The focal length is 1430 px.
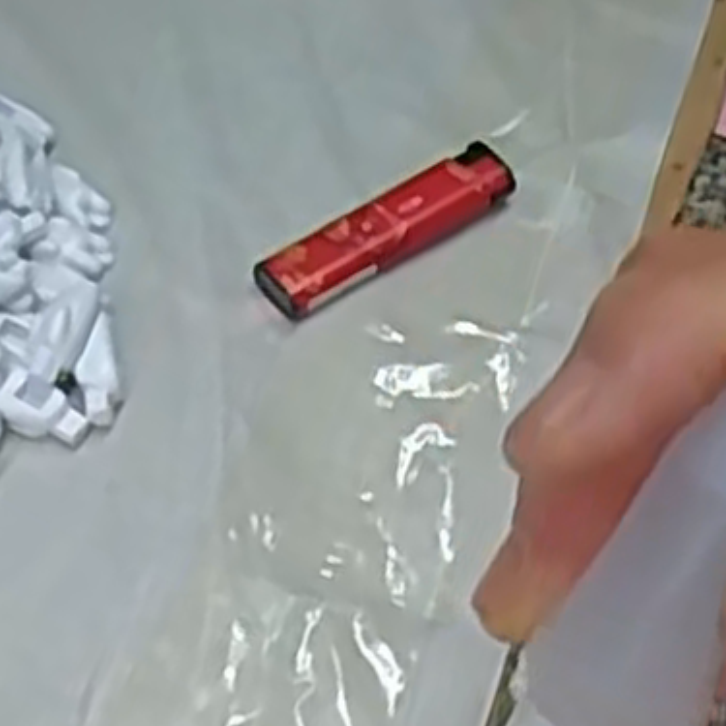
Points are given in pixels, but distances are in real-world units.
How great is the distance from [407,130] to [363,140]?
0.01 meters

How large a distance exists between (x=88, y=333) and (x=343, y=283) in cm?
6.6

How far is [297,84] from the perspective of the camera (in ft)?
1.37

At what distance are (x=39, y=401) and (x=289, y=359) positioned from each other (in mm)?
60

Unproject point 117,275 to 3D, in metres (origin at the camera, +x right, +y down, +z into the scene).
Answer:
(-0.063, -0.023, 0.370)

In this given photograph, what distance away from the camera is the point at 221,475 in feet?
1.09

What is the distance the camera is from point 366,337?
359 millimetres

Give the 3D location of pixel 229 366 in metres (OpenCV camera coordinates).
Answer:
(-0.033, 0.001, 0.352)

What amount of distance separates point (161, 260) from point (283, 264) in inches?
1.34

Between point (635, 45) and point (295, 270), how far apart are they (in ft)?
0.49

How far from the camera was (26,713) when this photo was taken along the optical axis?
29.8 centimetres

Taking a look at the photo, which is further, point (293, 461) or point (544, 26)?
point (544, 26)

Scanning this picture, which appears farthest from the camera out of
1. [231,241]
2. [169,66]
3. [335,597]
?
[169,66]

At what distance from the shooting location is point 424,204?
0.38 meters

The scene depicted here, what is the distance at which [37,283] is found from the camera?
35.8 cm

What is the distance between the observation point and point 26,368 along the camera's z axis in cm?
33.8

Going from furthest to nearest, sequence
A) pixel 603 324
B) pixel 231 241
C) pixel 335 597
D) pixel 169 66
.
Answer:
pixel 169 66, pixel 231 241, pixel 335 597, pixel 603 324

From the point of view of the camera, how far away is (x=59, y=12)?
0.43m

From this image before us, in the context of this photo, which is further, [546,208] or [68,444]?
[546,208]

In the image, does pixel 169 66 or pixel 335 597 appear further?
pixel 169 66

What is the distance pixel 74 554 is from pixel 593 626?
178 mm

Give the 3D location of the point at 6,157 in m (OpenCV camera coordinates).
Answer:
(-0.092, -0.053, 0.370)

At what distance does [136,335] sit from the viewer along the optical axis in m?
0.36
